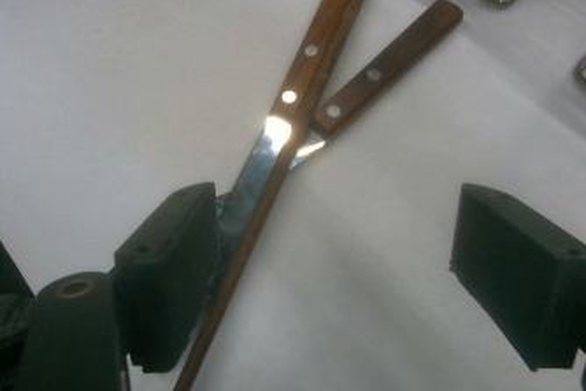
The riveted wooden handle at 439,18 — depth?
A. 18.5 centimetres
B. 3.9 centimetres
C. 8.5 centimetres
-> A
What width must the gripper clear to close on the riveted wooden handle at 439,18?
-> 1.4 centimetres
